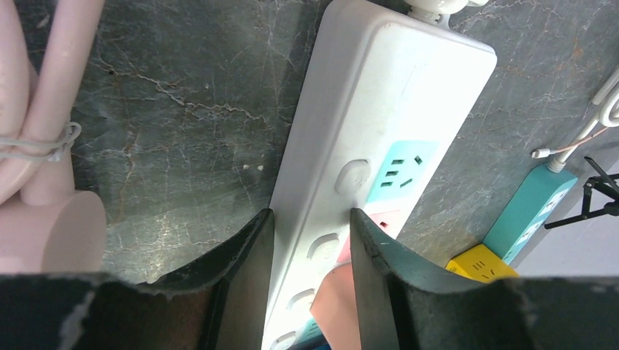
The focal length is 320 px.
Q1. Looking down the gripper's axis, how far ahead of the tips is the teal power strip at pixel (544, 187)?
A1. approximately 11.9 cm

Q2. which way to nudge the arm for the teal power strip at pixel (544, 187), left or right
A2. right

